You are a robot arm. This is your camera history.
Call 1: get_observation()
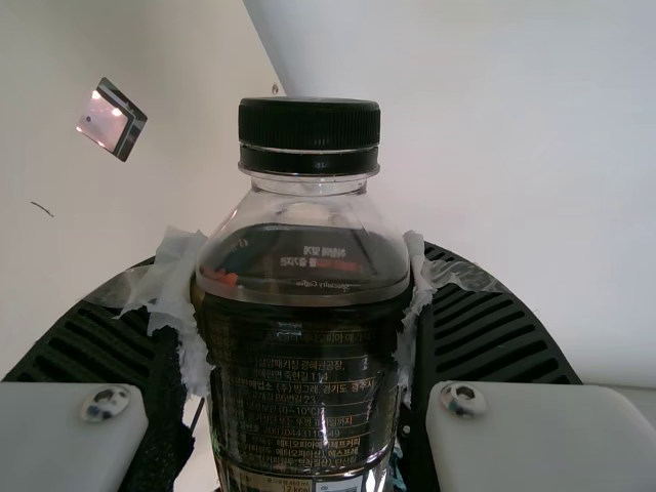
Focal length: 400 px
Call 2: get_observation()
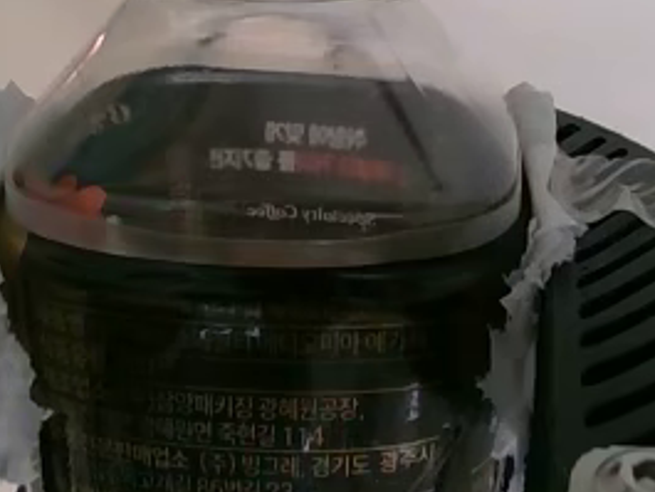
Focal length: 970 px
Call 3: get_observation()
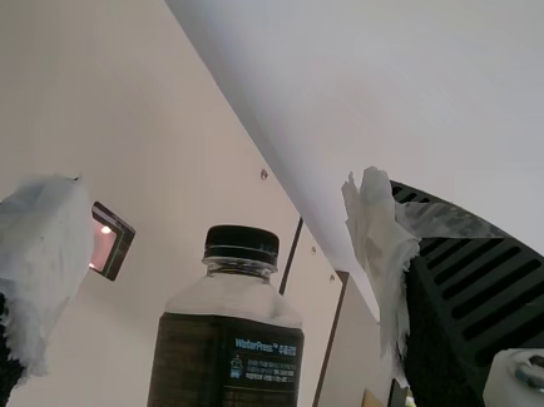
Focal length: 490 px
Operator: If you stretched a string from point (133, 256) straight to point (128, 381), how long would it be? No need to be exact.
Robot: It's about 0.13 m.
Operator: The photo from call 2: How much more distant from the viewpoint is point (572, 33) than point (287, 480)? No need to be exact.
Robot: Looks like 0.74 m.
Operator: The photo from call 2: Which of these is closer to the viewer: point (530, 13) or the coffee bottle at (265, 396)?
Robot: I'd say the coffee bottle at (265, 396).
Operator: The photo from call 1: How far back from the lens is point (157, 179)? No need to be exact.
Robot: Somewhere near 0.45 m.
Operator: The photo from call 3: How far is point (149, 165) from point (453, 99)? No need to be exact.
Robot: About 0.33 m apart.
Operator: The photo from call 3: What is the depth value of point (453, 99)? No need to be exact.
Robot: Approximately 0.53 m.
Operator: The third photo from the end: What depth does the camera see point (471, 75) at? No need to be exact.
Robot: Depth: 0.53 m.
